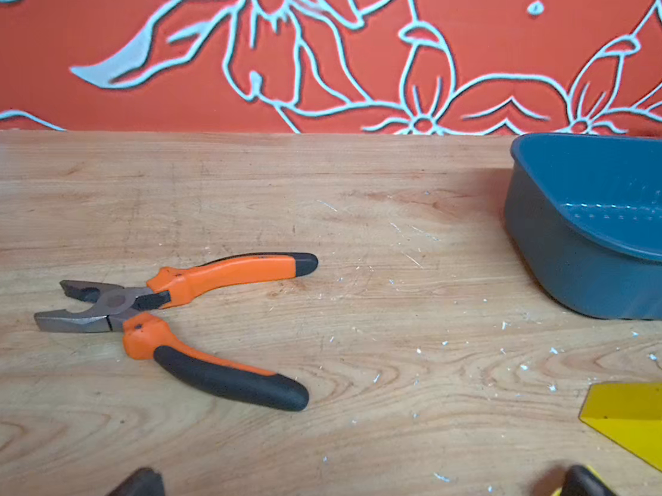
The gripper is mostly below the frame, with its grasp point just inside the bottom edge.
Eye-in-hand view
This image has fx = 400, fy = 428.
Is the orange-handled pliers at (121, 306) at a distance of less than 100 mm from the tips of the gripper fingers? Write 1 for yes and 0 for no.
0
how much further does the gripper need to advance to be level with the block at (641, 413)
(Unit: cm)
I'd say 8.1 cm.
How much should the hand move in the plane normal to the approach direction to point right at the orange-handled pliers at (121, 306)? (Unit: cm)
The gripper should go 13.5 cm to the left and 3.7 cm down.
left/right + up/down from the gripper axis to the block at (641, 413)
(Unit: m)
To center the block at (641, 413) on the tool axis, the gripper moves 0.139 m to the right and 0.064 m down.
